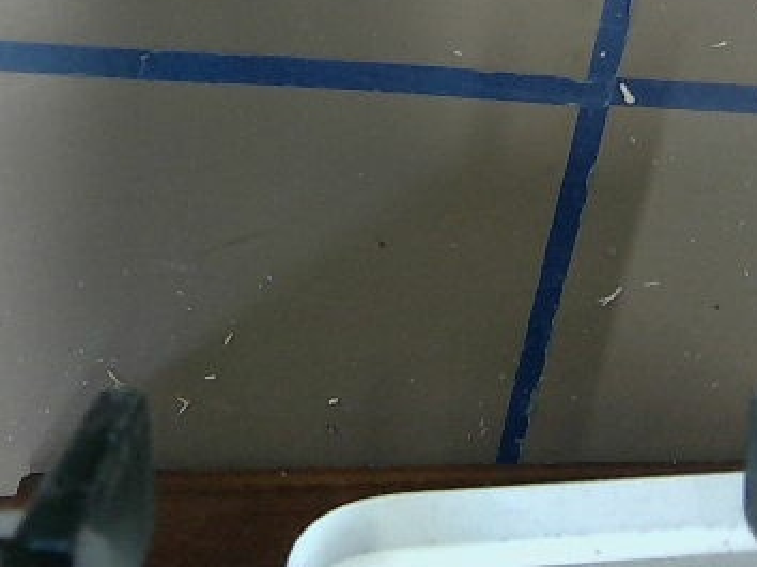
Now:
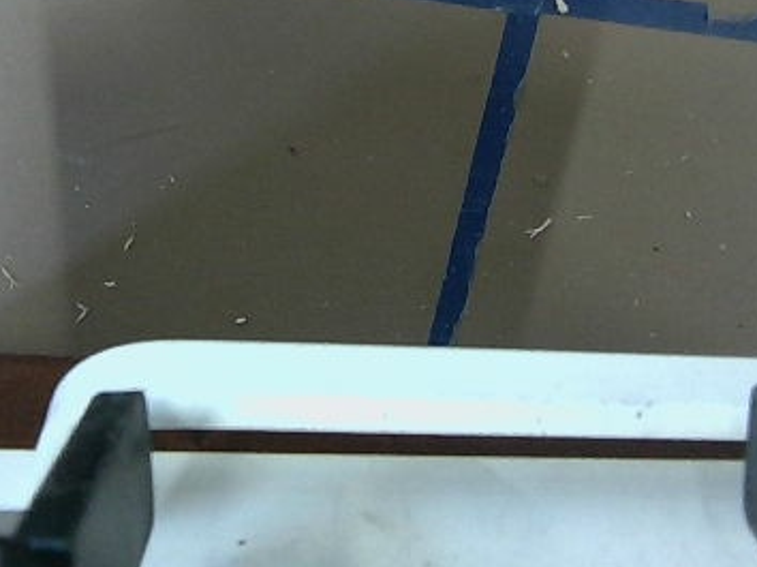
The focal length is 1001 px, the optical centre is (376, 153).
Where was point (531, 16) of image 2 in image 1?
[601, 108]
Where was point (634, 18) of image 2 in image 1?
[694, 104]
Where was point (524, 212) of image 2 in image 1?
[597, 284]
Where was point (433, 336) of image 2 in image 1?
[512, 402]
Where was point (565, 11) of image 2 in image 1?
[632, 102]
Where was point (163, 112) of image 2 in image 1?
[261, 219]
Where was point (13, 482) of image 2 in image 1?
out of view
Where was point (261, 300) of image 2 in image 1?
[353, 381]
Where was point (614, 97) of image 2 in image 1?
[677, 175]
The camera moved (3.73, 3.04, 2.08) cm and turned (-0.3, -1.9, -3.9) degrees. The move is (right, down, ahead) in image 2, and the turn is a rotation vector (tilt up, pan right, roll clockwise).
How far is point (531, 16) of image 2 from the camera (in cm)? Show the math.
Match in image 1: (601, 108)
Lens distortion: small
Without the rotation = (601, 108) rotated by (0.3, 1.9, 3.9) degrees = (639, 119)
Shift in x = 639 - 531 = 108 px
Pixels from centre = 639 - 376 = 263 px
Depth = (focal length * move right - pixels from centre * move ahead) / shift = (1001 * 3.73 - 263 * 2.08) / 108 = (3733.73 - 547.04) / 108 = 3186.69 / 108 = 29.5 cm
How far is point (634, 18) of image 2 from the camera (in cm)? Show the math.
Match in image 1: (694, 104)
Lens distortion: small
Without the rotation = (694, 104) rotated by (0.3, 1.9, 3.9) degrees = (734, 121)
Shift in y = 121 - 18 = 103 px
Pixels from centre = 121 - 153 = -32 px
Depth = (focal length * move down - pixels from centre * move ahead) / shift = (1001 * 3.04 - (-32) * 2.08) / 103 = (3043.04 - (-66.56)) / 103 = 3109.6 / 103 = 30.2 cm
